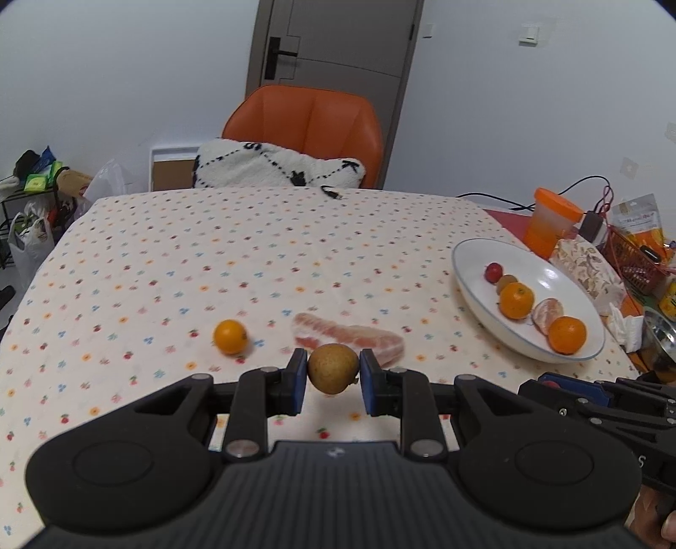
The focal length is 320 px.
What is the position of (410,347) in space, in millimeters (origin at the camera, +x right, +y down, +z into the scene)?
(62, 54, 253)

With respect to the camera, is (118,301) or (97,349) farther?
(118,301)

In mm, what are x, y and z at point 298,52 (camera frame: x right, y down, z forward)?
(-186, -1157, 1272)

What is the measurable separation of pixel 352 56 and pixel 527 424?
5.869 feet

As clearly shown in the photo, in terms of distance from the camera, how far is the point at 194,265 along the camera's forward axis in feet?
0.960

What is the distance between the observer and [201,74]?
1195 mm

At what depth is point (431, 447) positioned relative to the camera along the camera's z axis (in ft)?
0.200

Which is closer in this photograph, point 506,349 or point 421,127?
point 506,349

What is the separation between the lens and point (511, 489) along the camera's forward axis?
4.2 centimetres

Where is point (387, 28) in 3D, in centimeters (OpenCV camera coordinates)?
(28.3, -139.1, 128.7)

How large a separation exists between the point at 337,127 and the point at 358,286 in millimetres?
714

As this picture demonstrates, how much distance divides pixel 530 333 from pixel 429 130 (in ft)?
4.673

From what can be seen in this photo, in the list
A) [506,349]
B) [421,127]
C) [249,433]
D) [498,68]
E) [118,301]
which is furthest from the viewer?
[421,127]

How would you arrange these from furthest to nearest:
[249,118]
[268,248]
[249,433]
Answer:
[249,118]
[268,248]
[249,433]

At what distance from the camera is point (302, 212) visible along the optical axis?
0.428 metres

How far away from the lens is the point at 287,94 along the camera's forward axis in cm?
83.8

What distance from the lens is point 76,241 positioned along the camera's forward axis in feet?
0.941

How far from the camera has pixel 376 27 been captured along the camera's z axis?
127.3 centimetres

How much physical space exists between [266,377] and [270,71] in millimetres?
1641

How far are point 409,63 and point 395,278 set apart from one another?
5.586ft

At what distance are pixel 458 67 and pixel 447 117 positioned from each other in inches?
10.48

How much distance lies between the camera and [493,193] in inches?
43.13

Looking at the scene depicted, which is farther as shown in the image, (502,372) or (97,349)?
(502,372)
